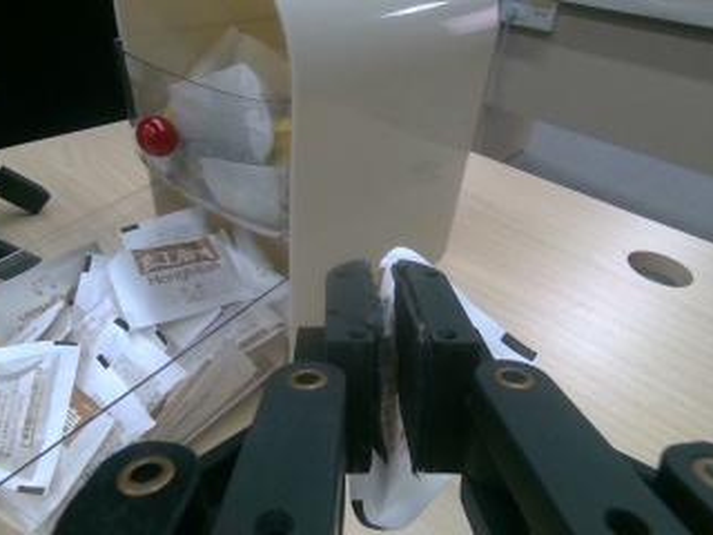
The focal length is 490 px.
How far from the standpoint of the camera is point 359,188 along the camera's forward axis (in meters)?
0.23

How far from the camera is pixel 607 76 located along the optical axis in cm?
126.3

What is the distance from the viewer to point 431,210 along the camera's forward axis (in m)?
0.30

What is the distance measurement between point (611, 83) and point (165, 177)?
4.398ft

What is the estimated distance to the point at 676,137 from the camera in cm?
123.2

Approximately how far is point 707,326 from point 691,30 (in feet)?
3.51

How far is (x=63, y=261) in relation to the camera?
252mm

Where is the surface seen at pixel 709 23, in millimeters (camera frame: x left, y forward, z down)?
(-735, 1036, -509)

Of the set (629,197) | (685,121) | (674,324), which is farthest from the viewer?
(629,197)

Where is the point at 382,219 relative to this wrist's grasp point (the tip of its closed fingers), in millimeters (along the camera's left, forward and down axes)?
(-9, 146, -32)

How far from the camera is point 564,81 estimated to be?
1.33 m

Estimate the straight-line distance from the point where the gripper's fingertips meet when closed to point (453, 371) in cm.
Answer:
3.9

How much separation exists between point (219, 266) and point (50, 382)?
9.6 cm

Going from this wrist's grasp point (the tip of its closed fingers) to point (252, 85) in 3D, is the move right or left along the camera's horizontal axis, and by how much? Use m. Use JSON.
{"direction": "left", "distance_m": 0.043}

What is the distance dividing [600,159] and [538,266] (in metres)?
1.28

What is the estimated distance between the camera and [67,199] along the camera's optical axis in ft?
1.34

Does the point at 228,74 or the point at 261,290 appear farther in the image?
the point at 261,290

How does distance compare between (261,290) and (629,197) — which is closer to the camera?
(261,290)

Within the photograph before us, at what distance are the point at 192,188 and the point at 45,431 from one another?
0.12 m

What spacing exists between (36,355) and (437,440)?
7.83 inches

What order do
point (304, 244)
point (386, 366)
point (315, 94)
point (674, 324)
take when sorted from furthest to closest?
point (674, 324)
point (304, 244)
point (315, 94)
point (386, 366)

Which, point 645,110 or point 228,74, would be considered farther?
point 645,110

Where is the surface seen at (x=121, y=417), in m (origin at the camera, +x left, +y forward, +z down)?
(0.098, 0.196, 0.062)

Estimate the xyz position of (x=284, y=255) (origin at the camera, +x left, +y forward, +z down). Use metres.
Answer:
(0.037, 0.247, -0.006)

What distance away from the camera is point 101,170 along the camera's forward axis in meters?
0.45

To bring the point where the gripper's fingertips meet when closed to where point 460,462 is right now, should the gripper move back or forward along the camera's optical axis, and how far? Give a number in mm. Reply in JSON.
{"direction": "back", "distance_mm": 32}

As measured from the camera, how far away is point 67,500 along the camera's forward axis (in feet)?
0.61
